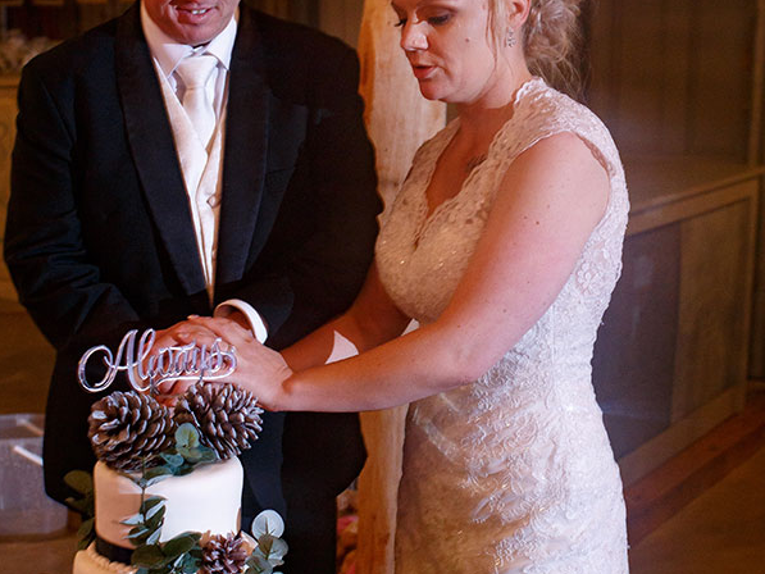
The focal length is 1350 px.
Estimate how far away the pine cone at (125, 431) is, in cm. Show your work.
Edge pixels: (88, 431), (174, 431)
Real size ≈ 9.3 cm
Apparent size = 174 − 88 = 86 px
Depth = focal length × real size ÷ apparent size = 1350 × 9.3 ÷ 86 = 146.0 cm
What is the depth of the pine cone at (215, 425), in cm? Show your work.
Edge pixels: (187, 387), (254, 442)
Real size ≈ 9.6 cm
Apparent size = √((254 − 187)² + (442 − 387)²) = 87 px
Depth = focal length × real size ÷ apparent size = 1350 × 9.6 ÷ 87 = 149.0 cm
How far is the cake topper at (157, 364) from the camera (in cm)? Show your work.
Edge pixels: (77, 363), (236, 360)
Real size ≈ 20.3 cm
Apparent size = √((236 − 77)² + (363 − 360)²) = 159 px
Depth = focal length × real size ÷ apparent size = 1350 × 20.3 ÷ 159 = 172.4 cm
